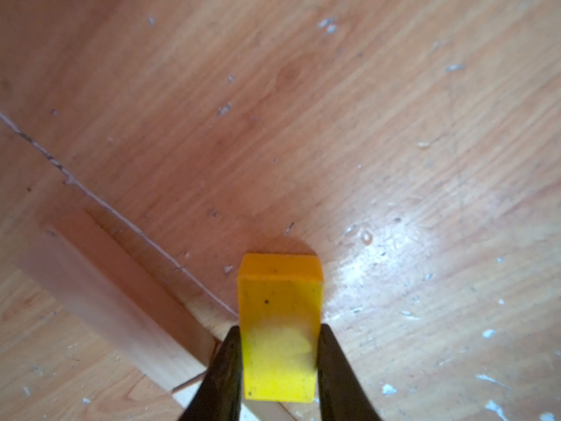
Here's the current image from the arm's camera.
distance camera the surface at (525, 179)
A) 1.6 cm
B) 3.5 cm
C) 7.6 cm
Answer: C
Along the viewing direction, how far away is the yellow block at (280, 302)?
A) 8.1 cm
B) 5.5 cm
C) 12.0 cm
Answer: A
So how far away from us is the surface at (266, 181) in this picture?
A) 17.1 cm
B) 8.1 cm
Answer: B
